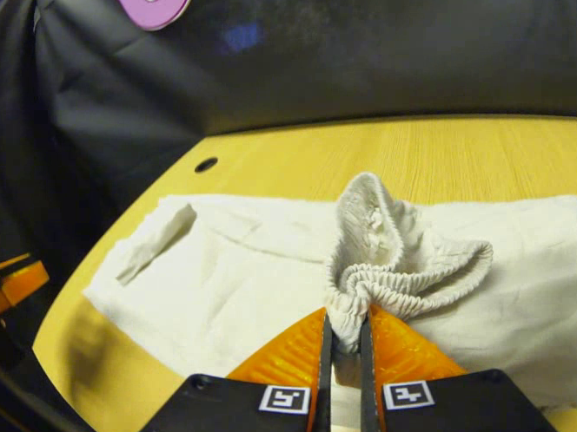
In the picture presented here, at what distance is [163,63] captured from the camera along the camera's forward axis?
0.525 metres

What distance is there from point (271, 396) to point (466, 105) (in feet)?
1.743

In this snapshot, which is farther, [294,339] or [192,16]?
[192,16]

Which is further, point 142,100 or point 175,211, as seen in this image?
point 142,100

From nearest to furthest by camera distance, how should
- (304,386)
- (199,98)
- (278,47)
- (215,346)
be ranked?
(304,386) → (215,346) → (278,47) → (199,98)

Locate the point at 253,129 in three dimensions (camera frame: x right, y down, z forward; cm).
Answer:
(-9.1, -23.4, 64.5)

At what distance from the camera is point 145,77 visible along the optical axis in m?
0.566

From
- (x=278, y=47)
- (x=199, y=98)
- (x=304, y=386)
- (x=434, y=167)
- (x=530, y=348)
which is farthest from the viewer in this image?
(x=199, y=98)

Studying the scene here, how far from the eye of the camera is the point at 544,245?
15.0 centimetres

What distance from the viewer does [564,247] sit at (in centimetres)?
13.7

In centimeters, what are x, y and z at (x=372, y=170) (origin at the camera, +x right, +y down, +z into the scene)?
(11.5, -7.1, 36.7)

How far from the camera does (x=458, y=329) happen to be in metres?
0.142

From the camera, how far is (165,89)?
1.956 feet

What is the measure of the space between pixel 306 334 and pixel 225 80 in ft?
1.964

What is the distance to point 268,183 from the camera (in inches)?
17.22

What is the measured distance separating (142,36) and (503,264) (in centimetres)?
77.7

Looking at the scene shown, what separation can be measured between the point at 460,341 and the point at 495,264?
2.88 inches

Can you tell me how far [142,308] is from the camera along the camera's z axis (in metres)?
0.273

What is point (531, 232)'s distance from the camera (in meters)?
0.163

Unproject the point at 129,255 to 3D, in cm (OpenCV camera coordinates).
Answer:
(-21.4, 6.3, 32.7)

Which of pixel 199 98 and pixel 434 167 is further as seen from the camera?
pixel 199 98

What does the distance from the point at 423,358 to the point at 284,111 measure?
574 millimetres

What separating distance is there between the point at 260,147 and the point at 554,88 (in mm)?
597
